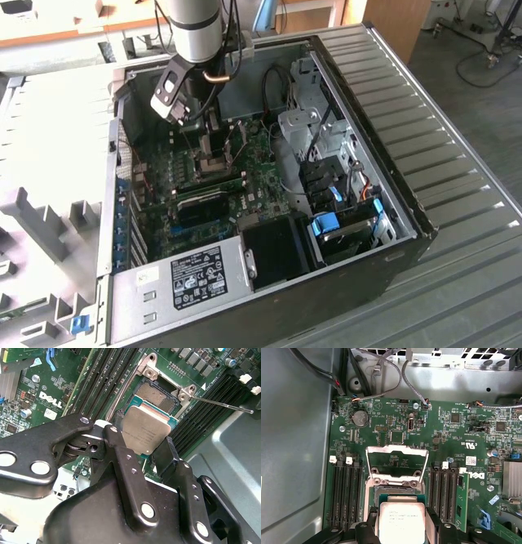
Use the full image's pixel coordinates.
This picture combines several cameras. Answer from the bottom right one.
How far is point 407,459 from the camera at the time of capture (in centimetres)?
20.8

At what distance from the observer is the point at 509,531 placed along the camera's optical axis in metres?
0.156

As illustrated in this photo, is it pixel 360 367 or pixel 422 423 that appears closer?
pixel 422 423

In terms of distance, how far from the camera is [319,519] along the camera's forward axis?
0.674 ft

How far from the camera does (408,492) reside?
0.204m

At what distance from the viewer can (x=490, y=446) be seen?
0.206 meters

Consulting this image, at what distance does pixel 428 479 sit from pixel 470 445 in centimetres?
7.0

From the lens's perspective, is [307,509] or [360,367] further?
[360,367]

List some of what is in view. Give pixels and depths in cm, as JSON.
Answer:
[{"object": "board", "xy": [383, 421], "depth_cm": 21.2}]

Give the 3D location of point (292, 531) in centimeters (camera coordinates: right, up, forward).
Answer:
(-9.3, -7.9, 15.1)

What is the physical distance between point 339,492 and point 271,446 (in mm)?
109

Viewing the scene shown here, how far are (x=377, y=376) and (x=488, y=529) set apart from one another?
0.797ft

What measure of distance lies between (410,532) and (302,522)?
0.367 feet

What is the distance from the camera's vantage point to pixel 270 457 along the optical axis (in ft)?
0.390

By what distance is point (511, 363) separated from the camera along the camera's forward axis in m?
0.163

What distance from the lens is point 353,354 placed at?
22.5 cm

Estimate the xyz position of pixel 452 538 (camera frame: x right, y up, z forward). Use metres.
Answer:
(0.036, -0.052, 0.092)

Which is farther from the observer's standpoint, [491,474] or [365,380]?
[365,380]
